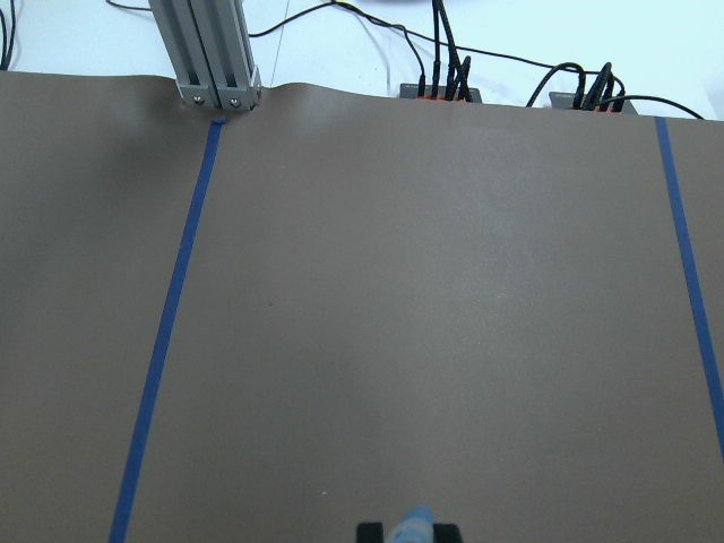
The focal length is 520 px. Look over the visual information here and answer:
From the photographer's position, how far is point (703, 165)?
0.459 metres

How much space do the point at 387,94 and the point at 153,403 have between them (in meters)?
0.443

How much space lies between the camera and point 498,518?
332 mm

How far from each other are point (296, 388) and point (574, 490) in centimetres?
19.6

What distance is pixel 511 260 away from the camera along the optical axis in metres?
0.414

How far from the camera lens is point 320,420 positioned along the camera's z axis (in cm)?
35.8

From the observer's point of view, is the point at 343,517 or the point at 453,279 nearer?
the point at 343,517

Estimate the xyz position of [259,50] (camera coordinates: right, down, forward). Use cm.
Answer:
(-13.0, -27.9, 66.3)

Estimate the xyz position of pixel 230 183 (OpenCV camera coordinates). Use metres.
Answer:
(-0.112, -0.073, 0.443)

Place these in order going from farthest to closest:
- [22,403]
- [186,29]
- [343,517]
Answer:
1. [186,29]
2. [22,403]
3. [343,517]

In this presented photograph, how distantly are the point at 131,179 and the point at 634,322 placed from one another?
42.0cm

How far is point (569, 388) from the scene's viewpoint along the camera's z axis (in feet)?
1.214

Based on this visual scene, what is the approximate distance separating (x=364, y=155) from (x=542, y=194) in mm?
155

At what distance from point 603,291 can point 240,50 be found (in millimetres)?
344

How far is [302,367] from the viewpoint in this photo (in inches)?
14.72

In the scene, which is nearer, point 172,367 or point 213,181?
point 172,367

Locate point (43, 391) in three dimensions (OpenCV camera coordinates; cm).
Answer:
(-22.2, 8.5, 36.3)

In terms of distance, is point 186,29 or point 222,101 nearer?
point 186,29

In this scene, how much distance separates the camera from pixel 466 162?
0.456 metres

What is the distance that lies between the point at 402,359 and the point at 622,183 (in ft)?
0.820

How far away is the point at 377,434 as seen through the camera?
0.354 metres

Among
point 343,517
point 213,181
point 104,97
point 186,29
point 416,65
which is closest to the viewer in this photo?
point 343,517

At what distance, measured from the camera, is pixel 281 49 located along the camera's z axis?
663mm
